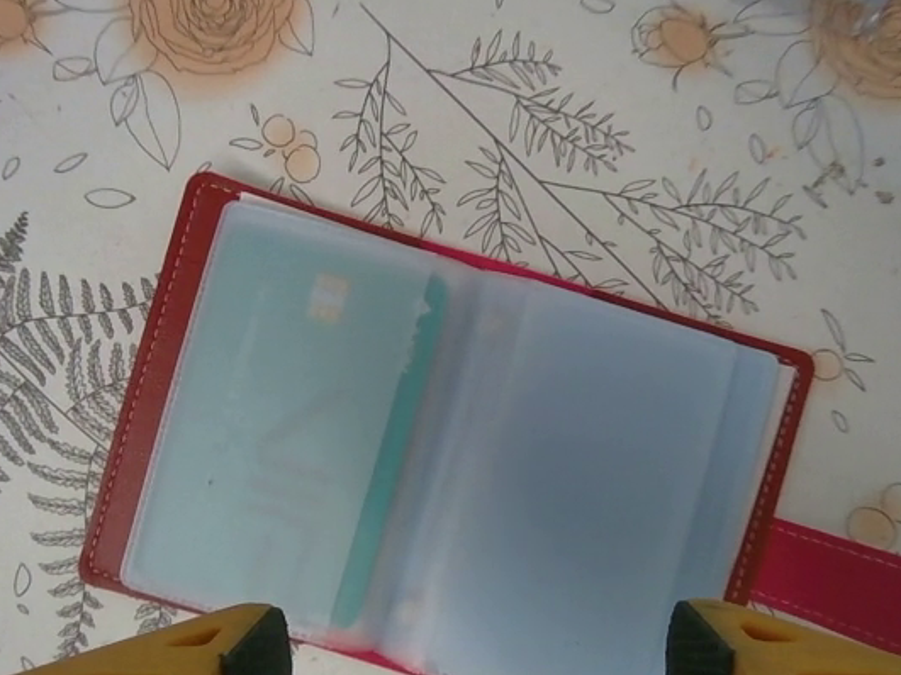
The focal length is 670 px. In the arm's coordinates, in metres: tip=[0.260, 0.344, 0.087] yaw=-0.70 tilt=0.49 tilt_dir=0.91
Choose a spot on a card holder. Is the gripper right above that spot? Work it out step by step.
Card holder: at (440, 445)
Going straight down, the gripper lands at: (483, 544)
Gap right in the image ≈ -0.011 m
Gap up in the image ≈ 0.024 m
Image right, in the arm's axes = (cos(yaw), sin(yaw)) = (cos(-0.70), sin(-0.70)) = (0.765, -0.644)
Image up, in the arm's axes = (-sin(yaw), cos(yaw)) = (0.644, 0.765)
Move = gap right * image right + gap up * image up = -0.011 * (0.765, -0.644) + 0.024 * (0.644, 0.765) = (0.007, 0.025) m
New position = tip + move = (0.260, 0.344) + (0.007, 0.025) = (0.267, 0.369) m
Distance to move = sqrt(0.007^2 + 0.025^2) = 0.026 m
Lined up (within 0.02 m)? 0.026 >= 0.02, so no
